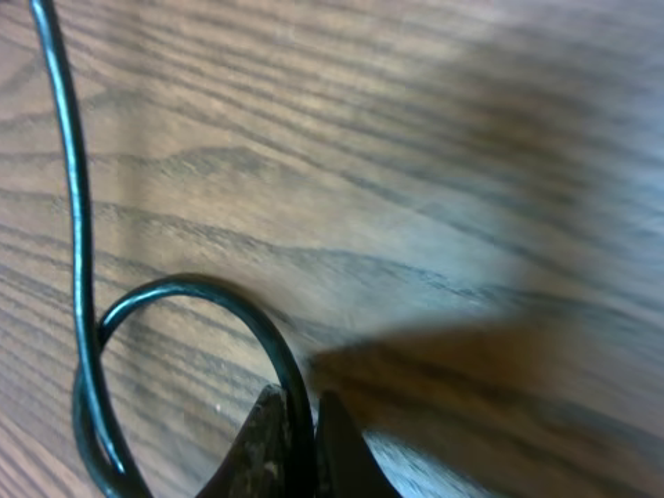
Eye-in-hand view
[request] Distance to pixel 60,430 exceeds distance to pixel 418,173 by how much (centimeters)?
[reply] around 4.8 cm
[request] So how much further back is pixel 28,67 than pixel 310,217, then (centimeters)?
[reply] around 3.2 cm
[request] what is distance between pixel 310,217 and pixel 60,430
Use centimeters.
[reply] around 11.1 cm
